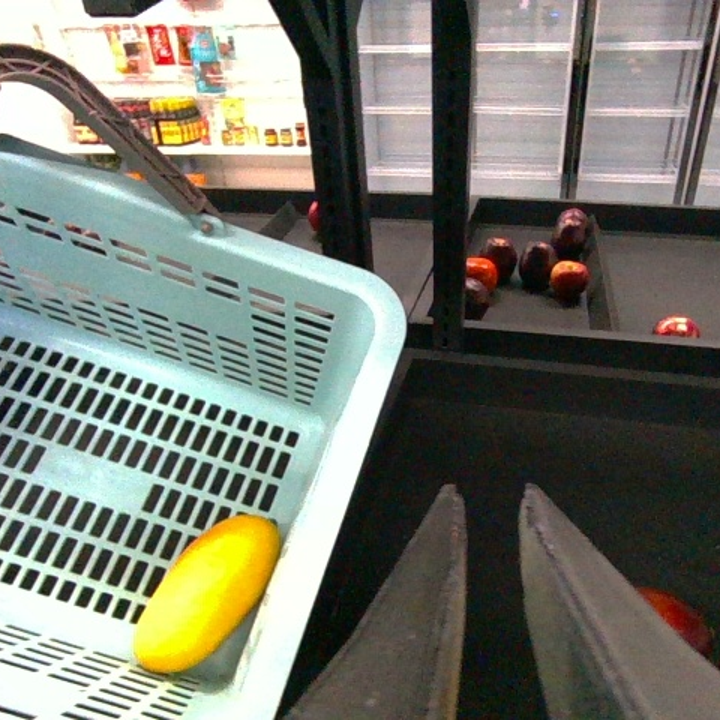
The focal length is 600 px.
<question>Where should a robot be, left or right of the mango seen at 207,593, to push it away from the side edge of the picture it's nearest?</question>
<answer>Left</answer>
<question>Swinging the camera to the right, is the mango seen at 207,593 lost from view earlier or later than the middle of the current shot?</question>
<answer>Earlier</answer>
